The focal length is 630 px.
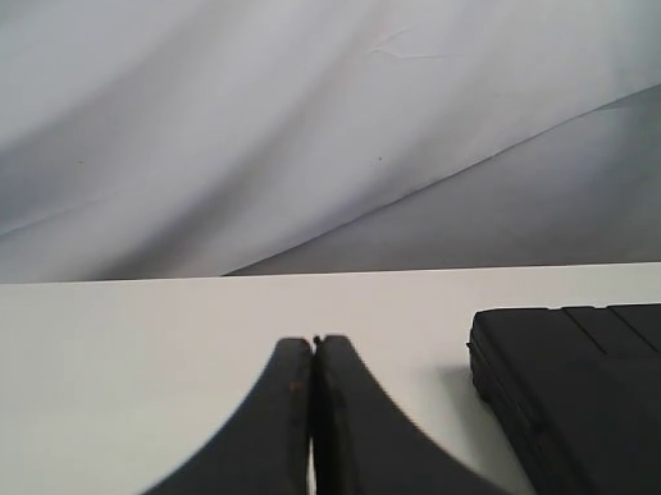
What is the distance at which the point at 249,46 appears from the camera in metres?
0.855

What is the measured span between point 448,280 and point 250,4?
17.91 inches

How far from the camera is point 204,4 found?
0.833 m

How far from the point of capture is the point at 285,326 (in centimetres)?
60.1

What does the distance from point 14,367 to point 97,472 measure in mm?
170

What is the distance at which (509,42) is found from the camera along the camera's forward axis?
2.932ft

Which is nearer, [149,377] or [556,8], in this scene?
[149,377]

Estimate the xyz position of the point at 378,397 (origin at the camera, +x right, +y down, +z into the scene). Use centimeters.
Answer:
(0.7, 2.2, 9.3)

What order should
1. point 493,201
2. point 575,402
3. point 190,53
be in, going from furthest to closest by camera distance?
point 493,201
point 190,53
point 575,402

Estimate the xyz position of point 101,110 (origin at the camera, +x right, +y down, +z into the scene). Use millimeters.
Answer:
(-315, -189, 860)

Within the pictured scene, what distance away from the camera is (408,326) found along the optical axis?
602mm

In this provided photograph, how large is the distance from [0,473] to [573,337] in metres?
0.410

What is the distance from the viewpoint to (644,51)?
91.4cm

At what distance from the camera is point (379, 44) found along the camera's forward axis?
875 mm

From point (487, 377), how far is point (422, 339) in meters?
0.110

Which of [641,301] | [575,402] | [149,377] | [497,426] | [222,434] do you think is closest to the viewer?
[222,434]

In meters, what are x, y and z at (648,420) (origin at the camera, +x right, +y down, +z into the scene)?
(0.188, 0.102, 0.386)

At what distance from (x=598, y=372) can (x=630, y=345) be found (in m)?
0.049

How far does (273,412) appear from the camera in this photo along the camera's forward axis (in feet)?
0.285

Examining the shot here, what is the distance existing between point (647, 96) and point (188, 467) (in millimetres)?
1022

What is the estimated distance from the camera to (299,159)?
3.001ft

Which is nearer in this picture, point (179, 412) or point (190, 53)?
point (179, 412)

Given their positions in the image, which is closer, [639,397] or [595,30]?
[639,397]
